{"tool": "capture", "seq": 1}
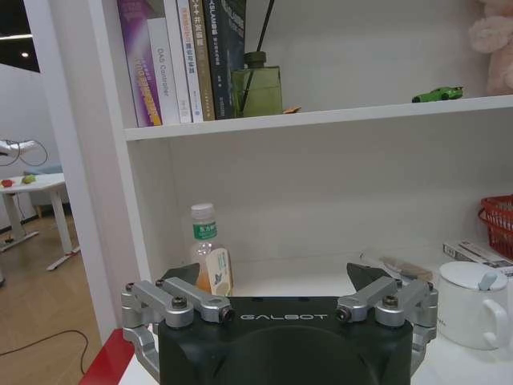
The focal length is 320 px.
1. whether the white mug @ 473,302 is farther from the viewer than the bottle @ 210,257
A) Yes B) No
B) No
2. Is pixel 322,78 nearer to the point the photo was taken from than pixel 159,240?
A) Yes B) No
B) No
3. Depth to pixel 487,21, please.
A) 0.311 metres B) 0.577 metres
B) 0.577 metres
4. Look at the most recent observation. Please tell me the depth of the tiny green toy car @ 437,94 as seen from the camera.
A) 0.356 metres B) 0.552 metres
B) 0.552 metres
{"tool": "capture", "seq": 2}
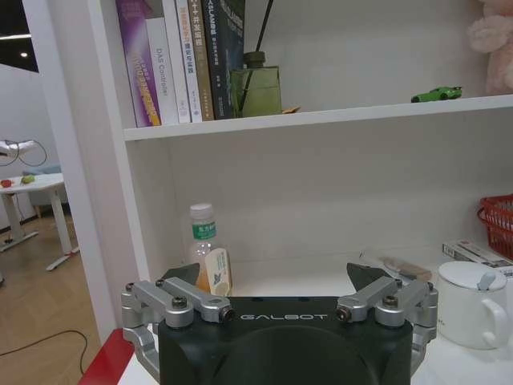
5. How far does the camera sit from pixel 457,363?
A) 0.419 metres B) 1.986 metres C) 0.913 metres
A) 0.419 metres
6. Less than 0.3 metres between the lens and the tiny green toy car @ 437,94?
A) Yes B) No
B) No
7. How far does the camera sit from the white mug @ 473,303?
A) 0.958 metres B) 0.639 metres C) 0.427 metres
C) 0.427 metres
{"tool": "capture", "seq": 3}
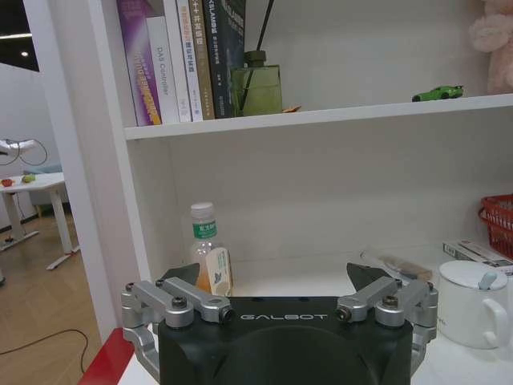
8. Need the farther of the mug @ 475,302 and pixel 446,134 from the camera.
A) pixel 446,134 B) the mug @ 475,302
A) pixel 446,134
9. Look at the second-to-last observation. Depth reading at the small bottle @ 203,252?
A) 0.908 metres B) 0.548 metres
B) 0.548 metres
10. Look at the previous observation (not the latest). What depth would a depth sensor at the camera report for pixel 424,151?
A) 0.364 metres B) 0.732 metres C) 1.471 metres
B) 0.732 metres
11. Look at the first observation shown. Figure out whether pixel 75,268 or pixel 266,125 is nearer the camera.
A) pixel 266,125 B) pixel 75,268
A) pixel 266,125
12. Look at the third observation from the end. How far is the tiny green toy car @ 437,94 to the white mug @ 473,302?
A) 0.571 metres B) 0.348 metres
B) 0.348 metres
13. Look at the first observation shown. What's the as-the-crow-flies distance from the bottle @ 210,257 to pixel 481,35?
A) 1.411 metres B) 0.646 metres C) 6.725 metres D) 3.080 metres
B) 0.646 metres
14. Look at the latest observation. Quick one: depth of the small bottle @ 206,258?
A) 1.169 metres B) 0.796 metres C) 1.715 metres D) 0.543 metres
D) 0.543 metres
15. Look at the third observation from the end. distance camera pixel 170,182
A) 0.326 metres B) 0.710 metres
B) 0.710 metres
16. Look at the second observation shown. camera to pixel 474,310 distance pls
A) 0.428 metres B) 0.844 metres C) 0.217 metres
A) 0.428 metres
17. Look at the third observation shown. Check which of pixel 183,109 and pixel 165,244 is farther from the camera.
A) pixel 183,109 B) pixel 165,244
B) pixel 165,244
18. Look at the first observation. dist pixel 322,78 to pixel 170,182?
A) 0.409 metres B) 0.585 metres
A) 0.409 metres
